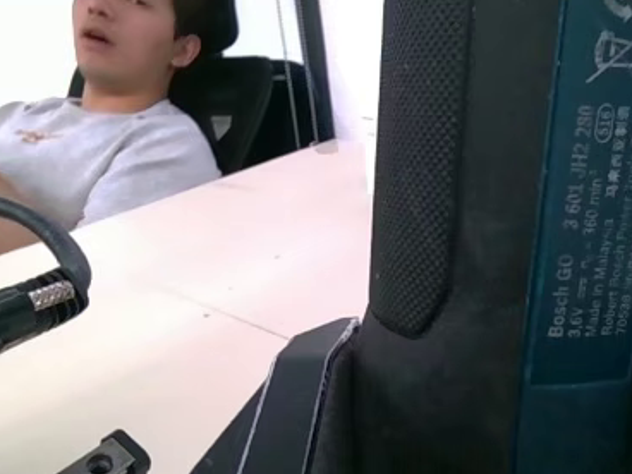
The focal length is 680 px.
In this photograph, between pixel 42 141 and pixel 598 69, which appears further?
pixel 42 141

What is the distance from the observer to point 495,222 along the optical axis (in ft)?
0.213

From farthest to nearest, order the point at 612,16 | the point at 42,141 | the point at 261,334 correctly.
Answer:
the point at 42,141 > the point at 261,334 > the point at 612,16

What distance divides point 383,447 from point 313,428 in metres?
0.013

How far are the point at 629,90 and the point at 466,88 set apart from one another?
0.016m

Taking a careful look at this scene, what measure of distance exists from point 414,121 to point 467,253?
0.047 feet

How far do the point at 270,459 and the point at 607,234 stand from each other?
0.040 m

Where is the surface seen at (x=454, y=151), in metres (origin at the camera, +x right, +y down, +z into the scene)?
(0.014, -0.008, 0.066)

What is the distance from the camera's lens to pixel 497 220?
0.065 metres

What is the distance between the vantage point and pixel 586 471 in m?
0.070

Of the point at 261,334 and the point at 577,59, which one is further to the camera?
the point at 261,334

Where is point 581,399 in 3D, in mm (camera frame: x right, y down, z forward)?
(28, 17, 68)

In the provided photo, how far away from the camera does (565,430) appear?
68 millimetres

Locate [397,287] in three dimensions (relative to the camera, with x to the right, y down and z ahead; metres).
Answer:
(0.009, 0.006, 0.072)

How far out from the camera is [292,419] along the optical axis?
0.069 meters

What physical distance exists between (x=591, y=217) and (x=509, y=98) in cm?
1.4

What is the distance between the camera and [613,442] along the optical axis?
2.74 inches

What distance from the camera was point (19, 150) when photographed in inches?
37.71

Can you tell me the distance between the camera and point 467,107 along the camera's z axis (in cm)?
6.5

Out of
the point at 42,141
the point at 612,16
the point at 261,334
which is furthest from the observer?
the point at 42,141

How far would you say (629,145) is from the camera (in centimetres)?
6.3

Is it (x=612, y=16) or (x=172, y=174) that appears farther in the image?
(x=172, y=174)
